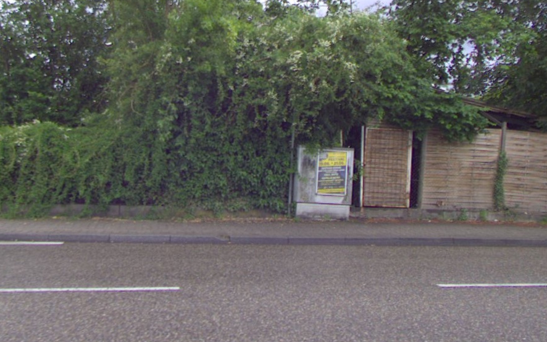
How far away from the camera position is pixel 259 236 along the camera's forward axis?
34.3 feet

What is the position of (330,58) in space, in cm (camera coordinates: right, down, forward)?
(101, -197, 1140)

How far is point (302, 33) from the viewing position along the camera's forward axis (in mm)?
12064

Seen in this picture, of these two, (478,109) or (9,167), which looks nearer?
(9,167)

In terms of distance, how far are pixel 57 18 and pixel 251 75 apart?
5486mm

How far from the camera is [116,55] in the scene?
1212cm

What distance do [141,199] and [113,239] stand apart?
231 cm

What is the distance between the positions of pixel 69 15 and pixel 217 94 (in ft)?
14.8

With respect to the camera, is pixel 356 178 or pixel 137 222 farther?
pixel 356 178

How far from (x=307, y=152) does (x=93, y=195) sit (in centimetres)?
436

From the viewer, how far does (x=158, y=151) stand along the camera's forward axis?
11504mm

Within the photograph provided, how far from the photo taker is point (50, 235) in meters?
9.73

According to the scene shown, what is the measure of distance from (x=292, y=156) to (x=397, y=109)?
2.40 m

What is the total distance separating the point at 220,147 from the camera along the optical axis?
1224 cm

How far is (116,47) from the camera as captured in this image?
1214 centimetres

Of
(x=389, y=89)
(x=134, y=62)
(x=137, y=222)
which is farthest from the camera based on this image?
(x=134, y=62)

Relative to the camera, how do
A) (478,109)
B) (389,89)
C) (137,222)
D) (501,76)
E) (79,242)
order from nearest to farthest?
(79,242), (137,222), (389,89), (478,109), (501,76)

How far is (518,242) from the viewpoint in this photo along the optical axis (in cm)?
1176

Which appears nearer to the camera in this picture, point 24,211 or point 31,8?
point 24,211

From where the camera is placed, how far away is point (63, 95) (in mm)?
15787

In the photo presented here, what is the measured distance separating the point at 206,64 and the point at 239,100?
1025 mm

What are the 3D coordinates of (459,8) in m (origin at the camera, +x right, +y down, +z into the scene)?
(4.07, -3.48, 14.30)

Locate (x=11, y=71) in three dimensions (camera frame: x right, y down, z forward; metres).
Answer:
(-6.62, -2.41, 14.66)
